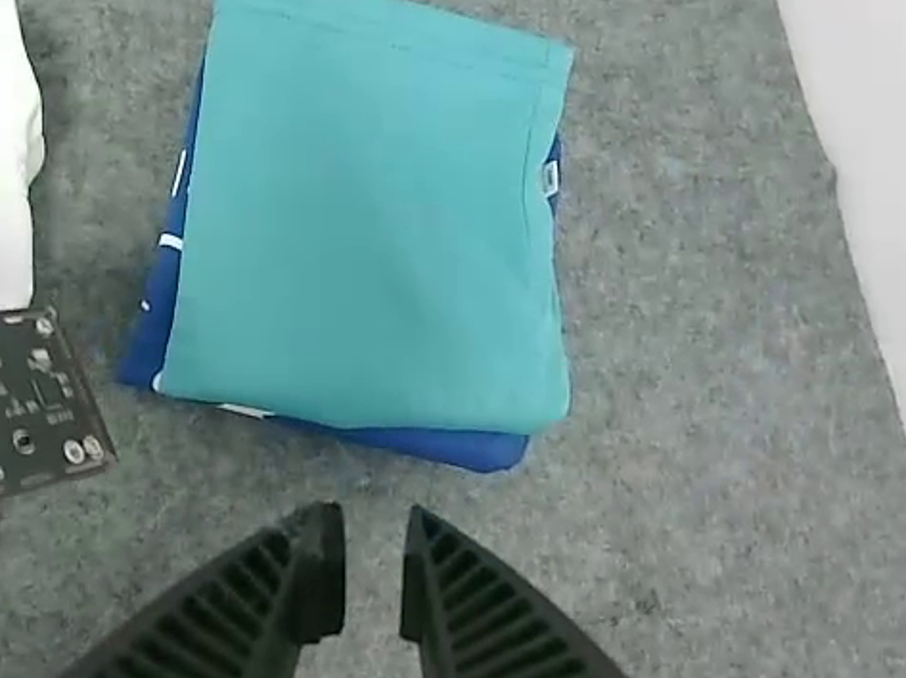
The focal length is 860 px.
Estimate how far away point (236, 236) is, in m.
0.300
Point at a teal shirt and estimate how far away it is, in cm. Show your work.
Location: (372, 217)
Edge pixels: (179, 164), (554, 260)
Size in pixels = √((554 - 179)² + (260 - 164)²) = 387 px
Physical size ≈ 14.3 cm
Distance from the camera = focal length × physical size / size in pixels = 860 × 14.3 / 387 = 31.8 cm
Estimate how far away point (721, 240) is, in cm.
44.1
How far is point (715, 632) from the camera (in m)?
0.387
